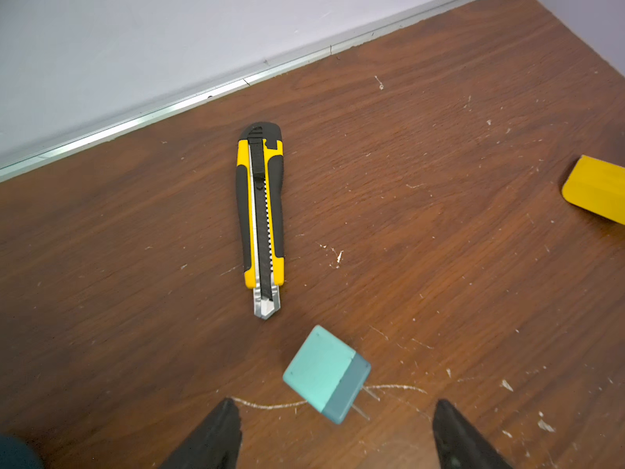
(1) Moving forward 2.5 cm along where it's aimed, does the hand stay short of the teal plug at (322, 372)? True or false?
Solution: True
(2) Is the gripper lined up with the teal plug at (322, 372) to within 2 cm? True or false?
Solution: False
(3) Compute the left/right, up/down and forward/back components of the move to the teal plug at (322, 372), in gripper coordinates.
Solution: 0.6 cm left, 5.1 cm down, 5.6 cm forward
